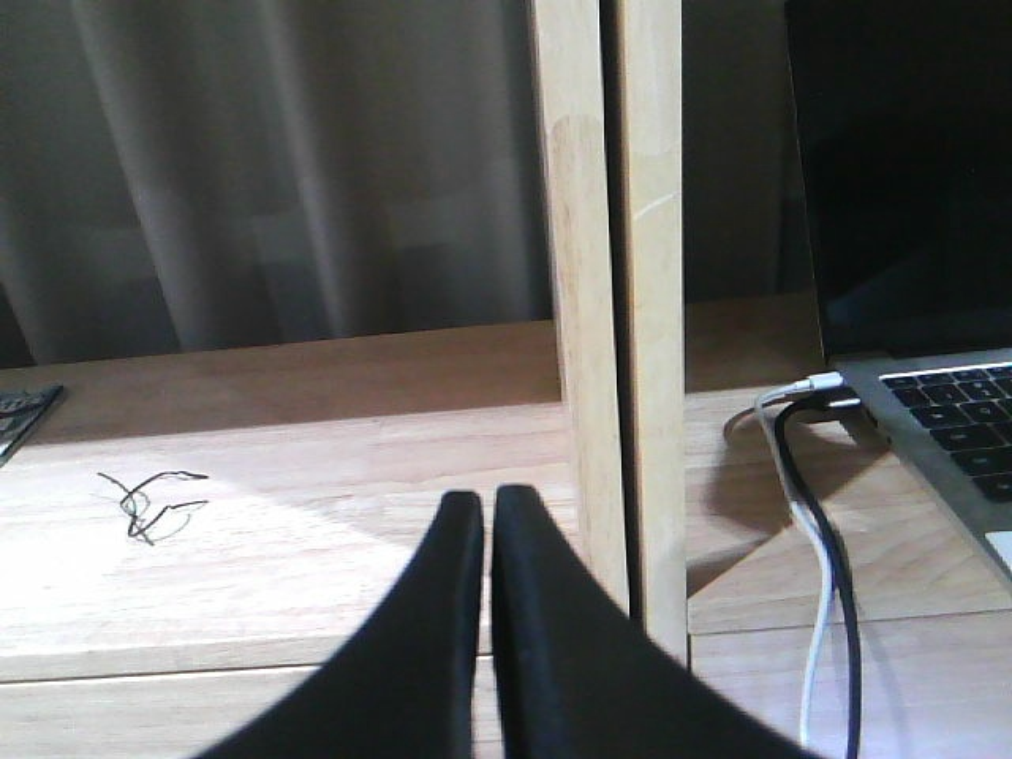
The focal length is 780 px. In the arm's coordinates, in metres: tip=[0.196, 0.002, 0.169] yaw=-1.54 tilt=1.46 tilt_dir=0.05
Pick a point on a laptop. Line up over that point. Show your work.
Laptop: at (949, 411)
Going straight down, the gripper lands: below the image
Error right in the image ≈ 0.218 m
Error up in the image ≈ 0.241 m
Image right, in the arm's axes = (cos(yaw), sin(yaw)) = (cos(-1.54), sin(-1.54)) = (0.031, -1.000)
Image up, in the arm's axes = (-sin(yaw), cos(yaw)) = (1.000, 0.031)
Move = error right * image right + error up * image up = 0.218 * (0.031, -1.000) + 0.241 * (1.000, 0.031) = (0.248, -0.211) m
New position = tip + move = (0.196, 0.002) + (0.248, -0.211) = (0.444, -0.209) m
Distance to move = sqrt(0.248^2 + (-0.211)^2) = 0.326 m
Lined up to begin with (within 0.02 m)? 0.326 >= 0.02, so no
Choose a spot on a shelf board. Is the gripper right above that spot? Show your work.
Shelf board: at (317, 538)
Going straight down, the gripper lands: below the image
Error right in the image ≈ -0.105 m
Error up in the image ≈ 0.204 m
Image right, in the arm's axes = (cos(yaw), sin(yaw)) = (cos(-1.54), sin(-1.54)) = (0.031, -1.000)
Image up, in the arm's axes = (-sin(yaw), cos(yaw)) = (1.000, 0.031)
Move = error right * image right + error up * image up = -0.105 * (0.031, -1.000) + 0.204 * (1.000, 0.031) = (0.201, 0.111) m
New position = tip + move = (0.196, 0.002) + (0.201, 0.111) = (0.397, 0.113) m
Distance to move = sqrt(0.201^2 + 0.111^2) = 0.230 m
Lined up (within 0.02 m)? 0.230 >= 0.02, so no
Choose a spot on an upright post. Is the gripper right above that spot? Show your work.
Upright post: at (603, 285)
Going straight down, the gripper lands: below the image
Error right in the image ≈ 0.037 m
Error up in the image ≈ 0.146 m
Image right, in the arm's axes = (cos(yaw), sin(yaw)) = (cos(-1.54), sin(-1.54)) = (0.031, -1.000)
Image up, in the arm's axes = (-sin(yaw), cos(yaw)) = (1.000, 0.031)
Move = error right * image right + error up * image up = 0.037 * (0.031, -1.000) + 0.146 * (1.000, 0.031) = (0.147, -0.032) m
New position = tip + move = (0.196, 0.002) + (0.147, -0.032) = (0.343, -0.030) m
Distance to move = sqrt(0.147^2 + (-0.032)^2) = 0.150 m
Lined up (within 0.02 m)? 0.150 >= 0.02, so no
